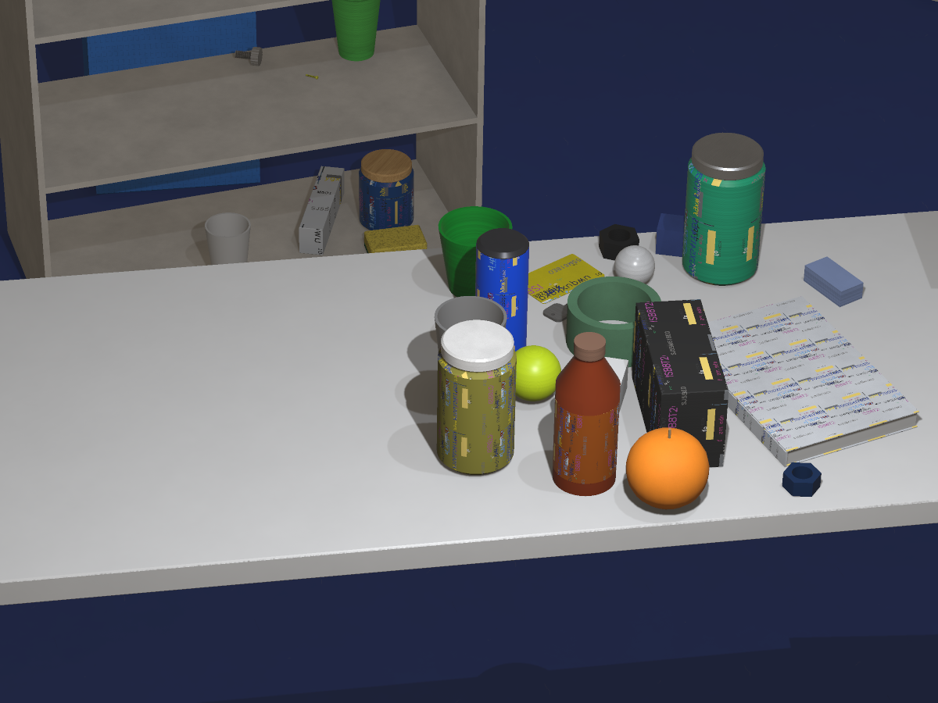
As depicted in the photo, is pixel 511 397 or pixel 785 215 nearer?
pixel 511 397

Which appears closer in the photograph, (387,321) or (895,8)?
(387,321)

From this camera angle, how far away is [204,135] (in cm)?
493.5

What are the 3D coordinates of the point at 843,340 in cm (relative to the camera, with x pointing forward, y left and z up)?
(335.8, -38.2, 1.2)

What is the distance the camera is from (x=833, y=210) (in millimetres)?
5271

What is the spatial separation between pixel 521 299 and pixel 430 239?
6.118 feet

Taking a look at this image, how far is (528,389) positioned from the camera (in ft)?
10.713

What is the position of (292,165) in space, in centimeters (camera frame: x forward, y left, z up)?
(535.7, 28.6, 30.2)

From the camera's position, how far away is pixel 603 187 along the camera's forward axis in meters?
5.317

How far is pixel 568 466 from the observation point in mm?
3157

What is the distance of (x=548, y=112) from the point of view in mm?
5504

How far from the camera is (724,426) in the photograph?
3183 mm

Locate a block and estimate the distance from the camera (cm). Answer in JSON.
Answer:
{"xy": [833, 281], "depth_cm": 344.4}

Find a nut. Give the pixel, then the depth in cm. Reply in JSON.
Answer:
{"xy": [801, 479], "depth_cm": 317.1}

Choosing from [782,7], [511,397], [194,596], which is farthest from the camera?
[782,7]

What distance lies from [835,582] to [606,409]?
146.0 cm

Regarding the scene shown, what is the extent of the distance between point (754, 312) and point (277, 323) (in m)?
0.491

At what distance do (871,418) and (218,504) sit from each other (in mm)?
648

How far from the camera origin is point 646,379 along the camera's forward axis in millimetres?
3236
